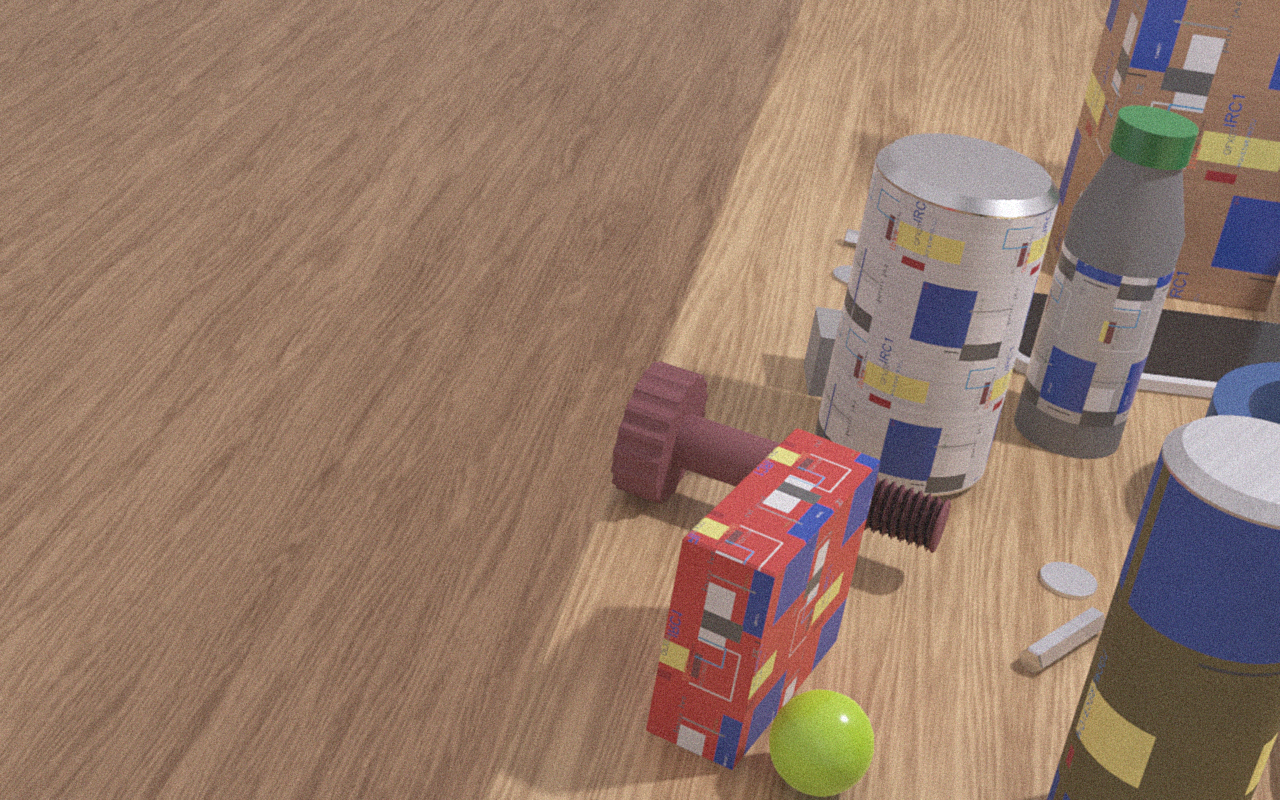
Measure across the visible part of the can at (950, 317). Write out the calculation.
Actual size ~ 6.4 cm
Opposite edges: (847, 289), (1020, 336)
Size in pixels = sqrt((1020 - 847)**2 + (336 - 289)**2) = 179 px
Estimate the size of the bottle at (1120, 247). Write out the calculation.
Actual size ~ 13.9 cm
Opposite edges: (1061, 454), (1161, 109)
Size in pixels = sqrt((1161 - 1061)**2 + (454 - 109)**2) = 359 px
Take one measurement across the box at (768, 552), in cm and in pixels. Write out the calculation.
Actual size ~ 10.7 cm
Opposite edges: (717, 763), (799, 429)
Size in pixels = sqrt((799 - 717)**2 + (763 - 429)**2) = 344 px
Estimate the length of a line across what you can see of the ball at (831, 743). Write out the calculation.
Actual size ~ 3.0 cm
Opposite edges: (769, 743), (873, 743)
Size in pixels = 873 - 769 = 104 px
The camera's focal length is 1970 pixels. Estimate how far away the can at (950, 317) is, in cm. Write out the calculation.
Depth = focal length * actual size / size in pixels = 1970 * 6.4 / 179 = 70.4 cm
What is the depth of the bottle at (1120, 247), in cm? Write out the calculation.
Depth = focal length * actual size / size in pixels = 1970 * 13.9 / 359 = 76.3 cm
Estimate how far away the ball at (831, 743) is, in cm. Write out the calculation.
Depth = focal length * actual size / size in pixels = 1970 * 3.0 / 104 = 56.8 cm
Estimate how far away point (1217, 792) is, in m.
0.54
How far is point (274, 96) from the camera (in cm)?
265.1
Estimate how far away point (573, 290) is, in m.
2.28
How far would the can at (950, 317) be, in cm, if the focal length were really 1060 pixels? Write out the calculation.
Depth = focal length * actual size / size in pixels = 1060 * 6.4 / 179 = 37.9 cm
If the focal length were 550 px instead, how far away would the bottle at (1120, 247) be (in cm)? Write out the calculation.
Depth = focal length * actual size / size in pixels = 550 * 13.9 / 359 = 21.3 cm
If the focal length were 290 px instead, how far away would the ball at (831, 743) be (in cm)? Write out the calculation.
Depth = focal length * actual size / size in pixels = 290 * 3.0 / 104 = 8.4 cm
